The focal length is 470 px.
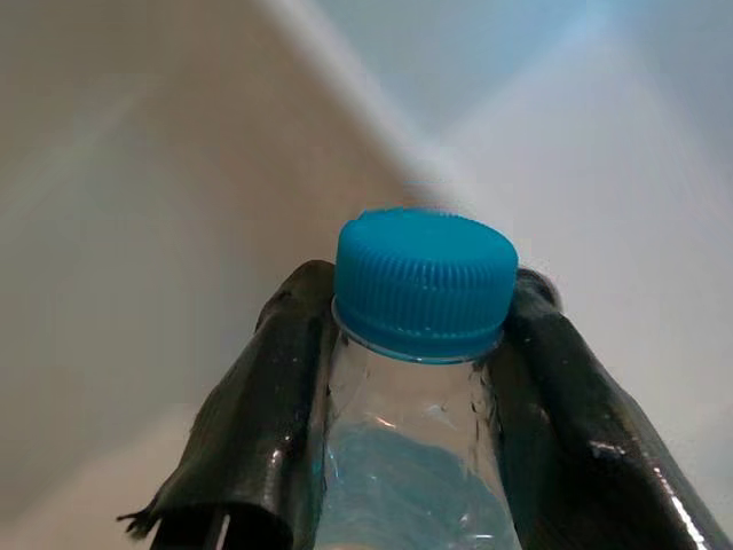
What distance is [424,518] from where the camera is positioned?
87mm

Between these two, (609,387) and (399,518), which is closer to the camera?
(609,387)

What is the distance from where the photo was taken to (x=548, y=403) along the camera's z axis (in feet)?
0.200

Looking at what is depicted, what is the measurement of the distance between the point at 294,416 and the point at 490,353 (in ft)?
0.108

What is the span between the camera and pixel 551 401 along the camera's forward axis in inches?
2.39

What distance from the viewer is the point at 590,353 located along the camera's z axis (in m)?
0.067

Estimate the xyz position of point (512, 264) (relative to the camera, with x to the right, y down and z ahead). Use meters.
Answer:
(0.023, -0.001, 0.070)

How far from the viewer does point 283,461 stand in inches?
2.18

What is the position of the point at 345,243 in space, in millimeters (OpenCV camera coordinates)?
(-3, -4, 72)

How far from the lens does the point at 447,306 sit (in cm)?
6.6

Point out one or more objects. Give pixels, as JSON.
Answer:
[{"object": "clear water bottle", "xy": [412, 460]}]

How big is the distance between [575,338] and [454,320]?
1.9 cm

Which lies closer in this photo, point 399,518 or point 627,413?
point 627,413

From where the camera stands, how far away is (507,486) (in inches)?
2.91

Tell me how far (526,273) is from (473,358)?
2.8cm

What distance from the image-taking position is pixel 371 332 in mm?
70
